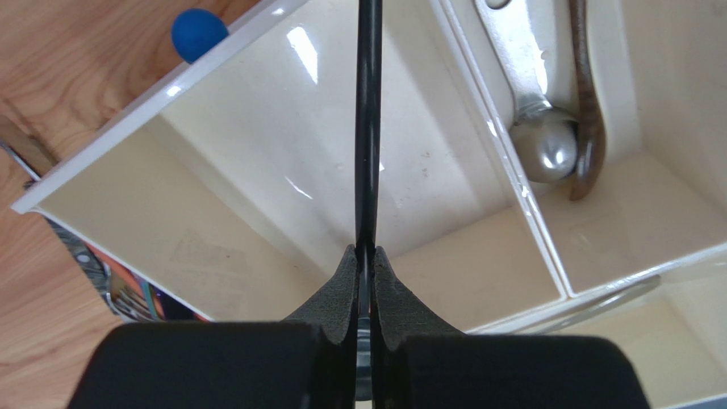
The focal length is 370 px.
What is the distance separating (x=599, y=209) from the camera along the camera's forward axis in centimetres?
18.9

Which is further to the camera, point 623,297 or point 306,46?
point 623,297

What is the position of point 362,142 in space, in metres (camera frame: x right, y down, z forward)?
(-0.002, -0.019, 0.106)

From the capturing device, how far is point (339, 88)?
17.4 centimetres

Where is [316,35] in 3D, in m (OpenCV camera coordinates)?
(-0.023, -0.075, 0.159)

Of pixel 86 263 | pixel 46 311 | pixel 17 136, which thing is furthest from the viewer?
pixel 46 311

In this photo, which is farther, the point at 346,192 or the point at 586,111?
the point at 346,192

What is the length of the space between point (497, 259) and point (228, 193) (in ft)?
0.506

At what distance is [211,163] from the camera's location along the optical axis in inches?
7.74

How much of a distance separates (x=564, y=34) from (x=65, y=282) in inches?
13.50

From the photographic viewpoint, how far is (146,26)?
15.6cm

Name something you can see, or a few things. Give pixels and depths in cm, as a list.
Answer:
- brown utensil (584,103): 17.6 cm
- silver spoon (546,153): 17.7 cm

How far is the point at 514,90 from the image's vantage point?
17.7cm

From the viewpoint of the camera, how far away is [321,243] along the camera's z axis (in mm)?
238

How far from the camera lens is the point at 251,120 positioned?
183mm

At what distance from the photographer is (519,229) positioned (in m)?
0.207

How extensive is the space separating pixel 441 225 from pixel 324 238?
74 millimetres

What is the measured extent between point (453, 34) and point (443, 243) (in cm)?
12.3
